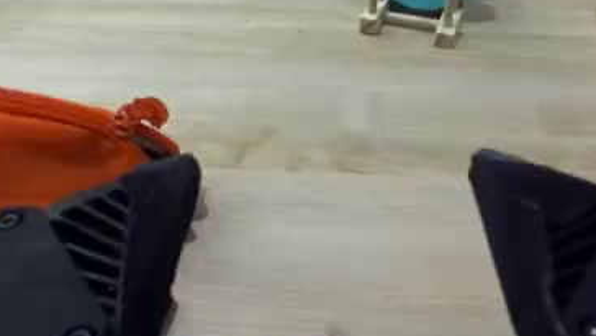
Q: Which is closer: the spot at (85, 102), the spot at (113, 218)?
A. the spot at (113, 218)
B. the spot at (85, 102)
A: A
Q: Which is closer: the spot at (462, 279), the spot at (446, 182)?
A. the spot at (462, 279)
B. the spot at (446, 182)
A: A
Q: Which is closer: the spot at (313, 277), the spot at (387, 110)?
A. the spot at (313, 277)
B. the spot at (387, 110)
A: A
